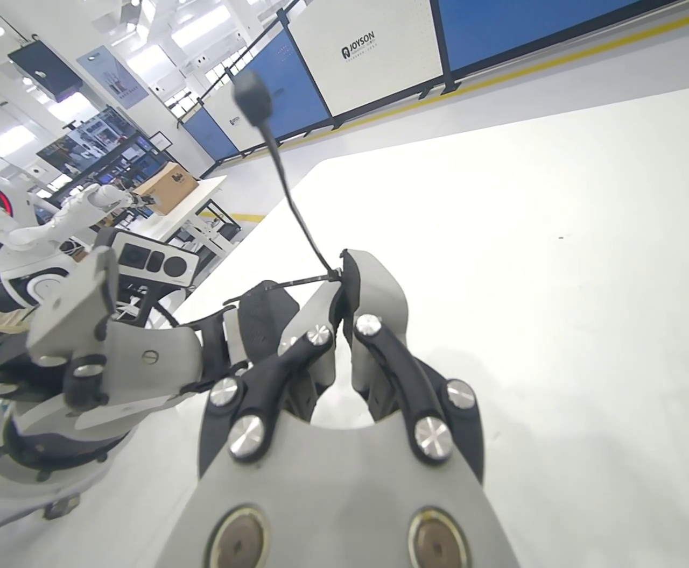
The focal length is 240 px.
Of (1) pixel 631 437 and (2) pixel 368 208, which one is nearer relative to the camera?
(1) pixel 631 437

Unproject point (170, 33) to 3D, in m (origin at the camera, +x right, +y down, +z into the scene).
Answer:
(-2.983, -3.620, 3.701)

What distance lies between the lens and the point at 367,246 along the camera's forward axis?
0.349 meters

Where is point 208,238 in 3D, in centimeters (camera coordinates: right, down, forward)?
(-108.4, -19.6, 167.4)

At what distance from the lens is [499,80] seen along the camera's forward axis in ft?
5.995

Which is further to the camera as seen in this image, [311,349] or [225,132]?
[225,132]

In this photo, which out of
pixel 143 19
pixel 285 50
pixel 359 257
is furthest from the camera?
pixel 143 19

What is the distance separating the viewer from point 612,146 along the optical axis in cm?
25.8

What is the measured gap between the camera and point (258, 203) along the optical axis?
2.588 m

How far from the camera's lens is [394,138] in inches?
81.22

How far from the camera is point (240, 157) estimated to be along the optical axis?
4261 millimetres

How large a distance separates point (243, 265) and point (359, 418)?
389 millimetres

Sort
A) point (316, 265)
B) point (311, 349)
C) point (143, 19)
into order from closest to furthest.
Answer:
1. point (311, 349)
2. point (316, 265)
3. point (143, 19)

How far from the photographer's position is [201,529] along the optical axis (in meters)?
0.046

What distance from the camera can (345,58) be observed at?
2.315 metres

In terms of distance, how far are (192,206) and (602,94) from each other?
2.312m

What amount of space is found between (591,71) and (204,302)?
7.430 feet

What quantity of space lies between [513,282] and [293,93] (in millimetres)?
3489

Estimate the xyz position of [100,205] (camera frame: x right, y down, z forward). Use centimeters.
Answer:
(-101.0, -23.3, 92.4)

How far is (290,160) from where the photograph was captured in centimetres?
298.6

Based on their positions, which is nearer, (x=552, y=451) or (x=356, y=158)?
(x=552, y=451)

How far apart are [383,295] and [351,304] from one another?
0.67 inches

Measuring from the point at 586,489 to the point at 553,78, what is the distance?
87.35 inches
